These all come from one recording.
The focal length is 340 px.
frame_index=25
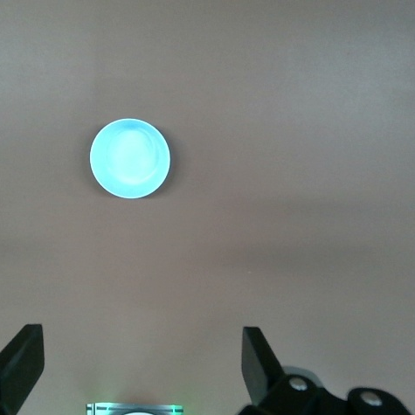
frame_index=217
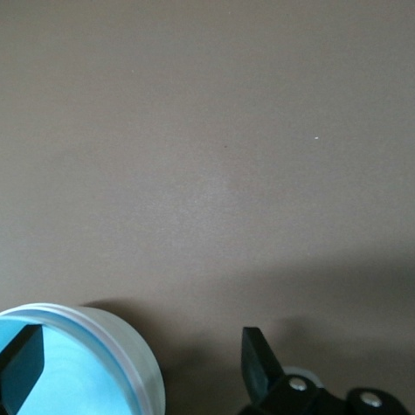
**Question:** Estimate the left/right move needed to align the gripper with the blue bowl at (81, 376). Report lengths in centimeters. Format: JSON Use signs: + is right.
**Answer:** {"right_cm": -4.2}

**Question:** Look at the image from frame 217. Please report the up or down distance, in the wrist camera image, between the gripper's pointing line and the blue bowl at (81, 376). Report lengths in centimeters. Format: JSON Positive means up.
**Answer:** {"up_cm": -4.5}

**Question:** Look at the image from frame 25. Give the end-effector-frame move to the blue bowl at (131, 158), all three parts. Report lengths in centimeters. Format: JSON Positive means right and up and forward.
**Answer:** {"right_cm": -4.5, "up_cm": 9.9, "forward_cm": 40.1}

